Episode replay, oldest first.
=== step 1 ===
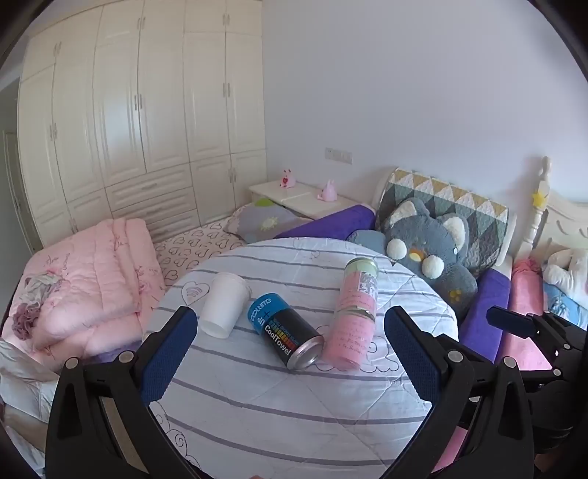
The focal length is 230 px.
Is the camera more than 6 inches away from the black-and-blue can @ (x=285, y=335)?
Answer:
Yes
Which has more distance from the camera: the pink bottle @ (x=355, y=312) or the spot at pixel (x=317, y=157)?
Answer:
spot at pixel (x=317, y=157)
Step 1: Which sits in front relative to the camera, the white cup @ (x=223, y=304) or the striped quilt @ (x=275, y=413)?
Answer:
striped quilt
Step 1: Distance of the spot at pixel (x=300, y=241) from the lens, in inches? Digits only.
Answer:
22.8
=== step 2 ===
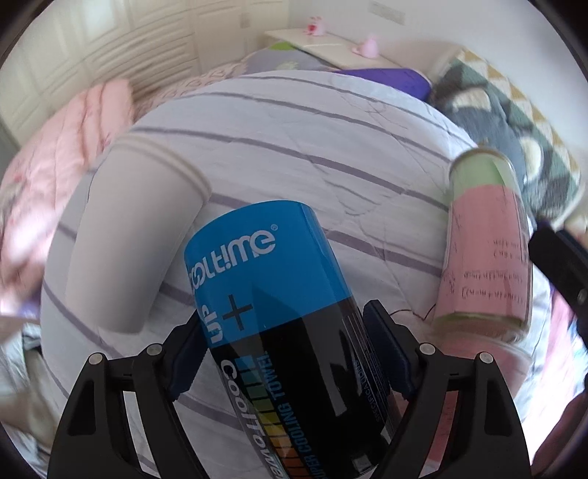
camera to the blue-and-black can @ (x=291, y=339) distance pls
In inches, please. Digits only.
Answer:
2.5
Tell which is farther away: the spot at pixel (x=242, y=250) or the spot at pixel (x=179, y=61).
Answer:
spot at pixel (x=179, y=61)
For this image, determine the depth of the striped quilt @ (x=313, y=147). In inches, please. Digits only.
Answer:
6.7
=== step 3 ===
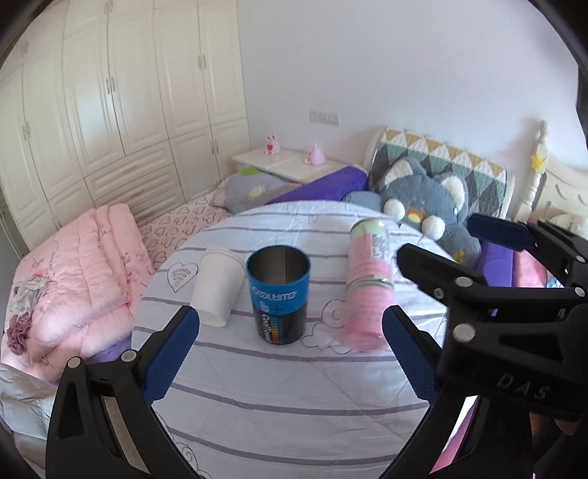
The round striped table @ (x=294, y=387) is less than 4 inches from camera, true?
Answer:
No
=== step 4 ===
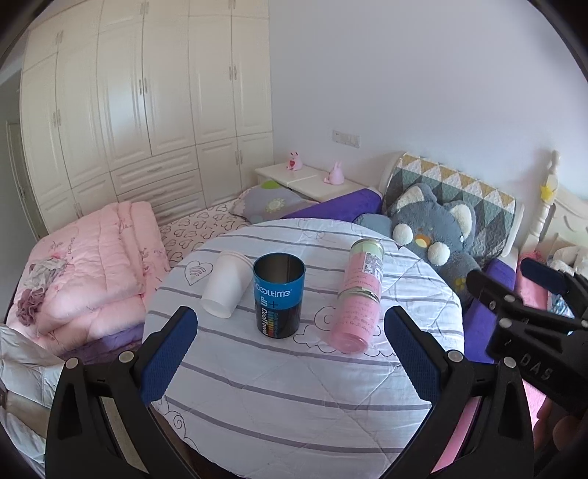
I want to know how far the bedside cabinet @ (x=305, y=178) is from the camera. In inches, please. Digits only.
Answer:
62.3
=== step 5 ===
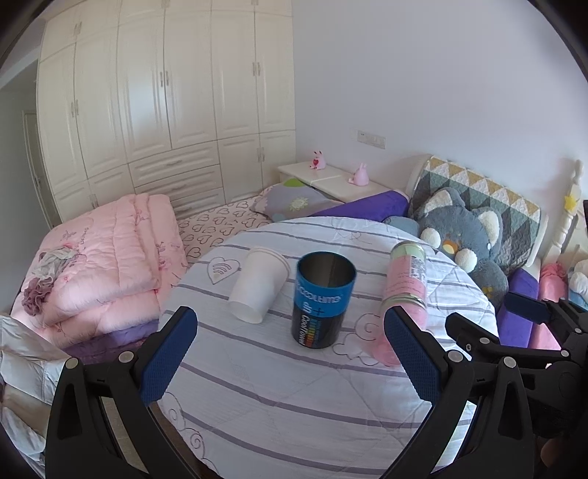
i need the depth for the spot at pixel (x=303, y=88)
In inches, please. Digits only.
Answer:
66.9
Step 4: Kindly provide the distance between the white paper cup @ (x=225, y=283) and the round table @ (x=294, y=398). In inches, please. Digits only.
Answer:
7.5
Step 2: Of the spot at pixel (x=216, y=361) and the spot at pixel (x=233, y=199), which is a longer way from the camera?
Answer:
spot at pixel (x=233, y=199)
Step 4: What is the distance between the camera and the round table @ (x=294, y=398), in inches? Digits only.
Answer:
8.9
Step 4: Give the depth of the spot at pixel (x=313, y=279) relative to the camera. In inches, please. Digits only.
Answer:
15.8
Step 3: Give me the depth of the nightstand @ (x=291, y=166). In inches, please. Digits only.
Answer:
55.9
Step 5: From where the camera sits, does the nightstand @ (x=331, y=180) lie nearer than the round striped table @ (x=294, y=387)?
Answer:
No
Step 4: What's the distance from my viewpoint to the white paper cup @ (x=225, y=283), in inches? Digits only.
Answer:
12.8
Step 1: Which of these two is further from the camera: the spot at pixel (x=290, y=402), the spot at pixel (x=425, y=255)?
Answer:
spot at pixel (x=425, y=255)
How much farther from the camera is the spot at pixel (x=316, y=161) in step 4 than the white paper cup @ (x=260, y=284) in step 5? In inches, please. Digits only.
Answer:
57.1
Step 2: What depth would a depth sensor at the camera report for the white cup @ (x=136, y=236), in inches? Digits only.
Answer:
3.4
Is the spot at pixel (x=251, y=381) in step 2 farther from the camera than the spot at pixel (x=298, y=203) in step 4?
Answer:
No
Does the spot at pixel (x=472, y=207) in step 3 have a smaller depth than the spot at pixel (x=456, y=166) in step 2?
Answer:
No
